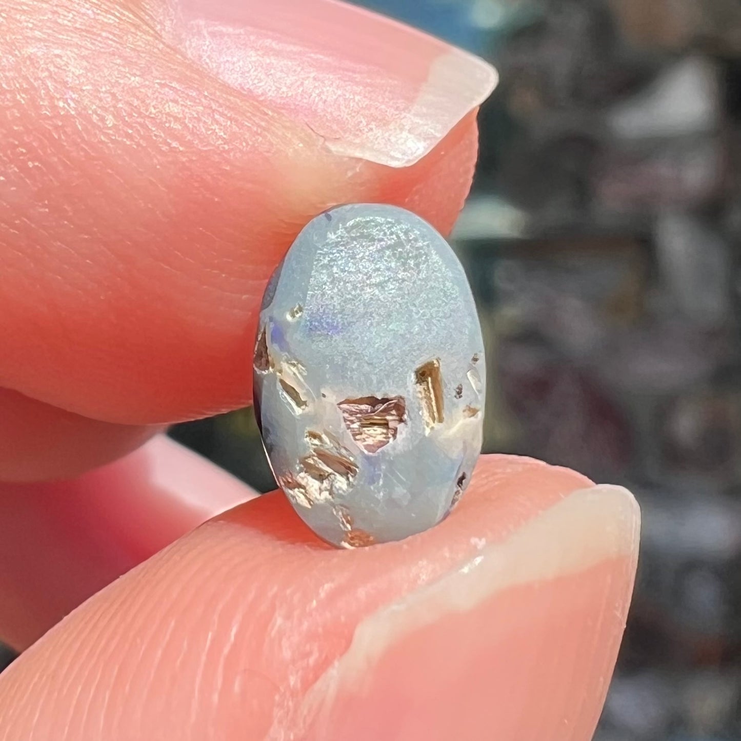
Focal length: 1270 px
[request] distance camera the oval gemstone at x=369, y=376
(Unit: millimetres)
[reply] ~40 mm
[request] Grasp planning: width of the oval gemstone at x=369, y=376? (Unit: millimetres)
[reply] ~7 mm
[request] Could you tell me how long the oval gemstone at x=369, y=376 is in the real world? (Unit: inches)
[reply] ~0.4 in
